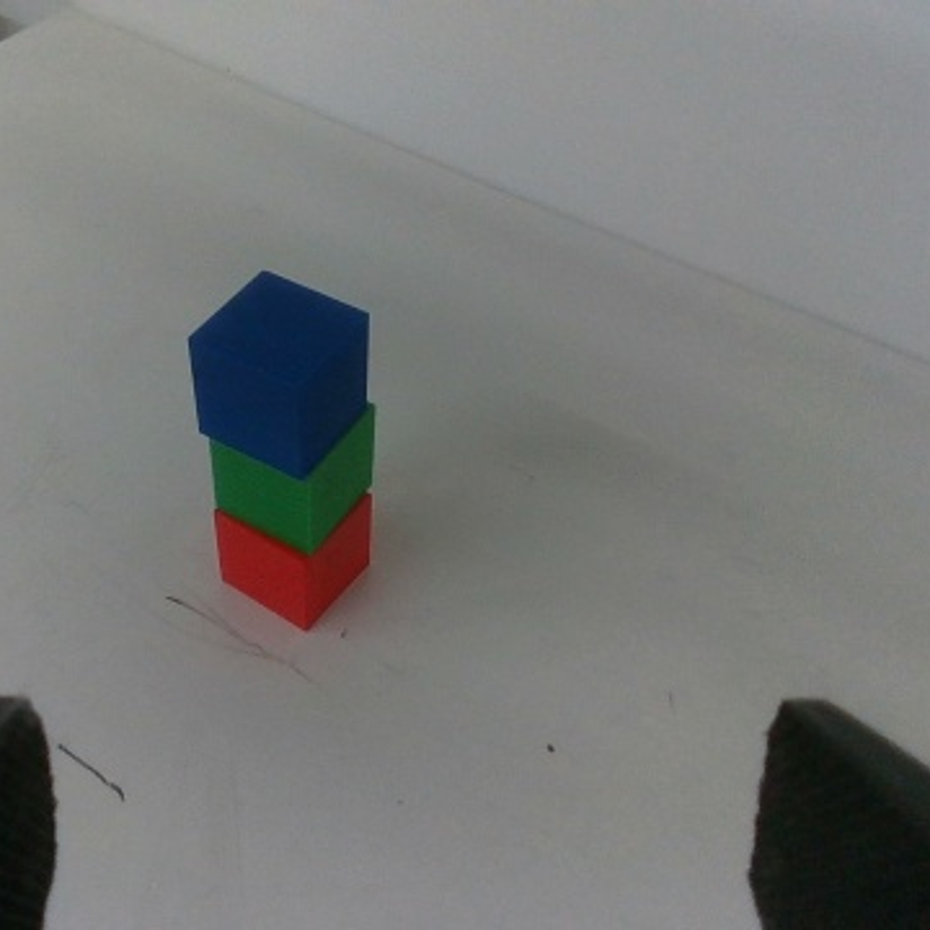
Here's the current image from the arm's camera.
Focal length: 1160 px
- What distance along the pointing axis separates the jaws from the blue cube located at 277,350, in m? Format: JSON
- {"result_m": 0.319}
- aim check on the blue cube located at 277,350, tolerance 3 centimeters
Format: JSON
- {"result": false}
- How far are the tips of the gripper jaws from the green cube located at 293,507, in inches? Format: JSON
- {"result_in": 14.0}
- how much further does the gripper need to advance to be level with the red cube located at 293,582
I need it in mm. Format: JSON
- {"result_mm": 362}
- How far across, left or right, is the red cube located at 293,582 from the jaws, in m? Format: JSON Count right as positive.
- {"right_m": -0.030}
